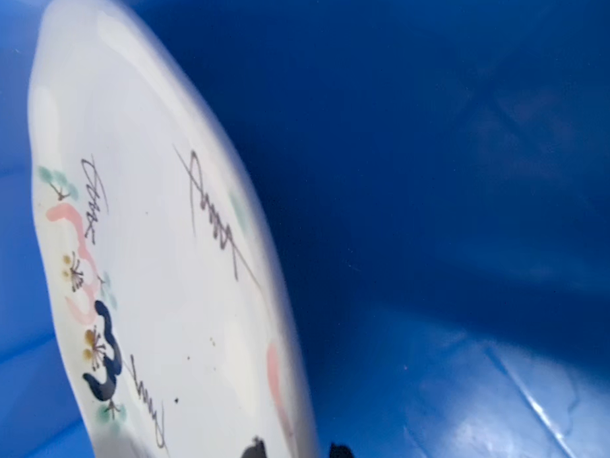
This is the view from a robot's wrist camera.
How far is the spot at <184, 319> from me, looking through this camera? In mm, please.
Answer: I'd estimate 141mm.
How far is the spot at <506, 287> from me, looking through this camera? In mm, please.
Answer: I'd estimate 95mm.
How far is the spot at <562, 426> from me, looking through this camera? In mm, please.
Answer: I'd estimate 96mm.
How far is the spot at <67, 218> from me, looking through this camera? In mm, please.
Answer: I'd estimate 197mm.
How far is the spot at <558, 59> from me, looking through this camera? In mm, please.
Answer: I'd estimate 77mm.
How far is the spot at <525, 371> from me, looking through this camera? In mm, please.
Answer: I'd estimate 98mm.
